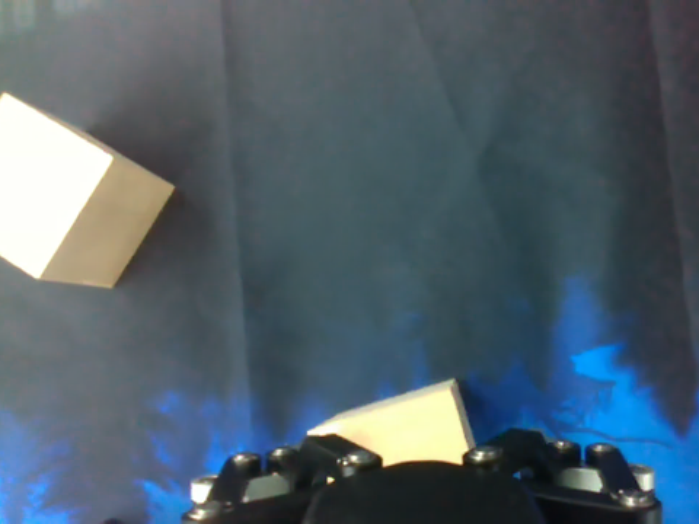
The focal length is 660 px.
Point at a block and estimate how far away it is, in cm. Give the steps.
Pixel: (66, 203)
Edge pixels: (12, 263), (88, 137)
Size in the image = sqrt((88 - 12)^2 + (263 - 137)^2) = 147 px
Physical size ≈ 6.1 cm
Distance from the camera = focal length * physical size / size in the image = 660 * 6.1 / 147 = 27.4 cm
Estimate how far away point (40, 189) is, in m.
0.280
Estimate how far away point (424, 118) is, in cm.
33.3
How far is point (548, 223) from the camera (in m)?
0.324
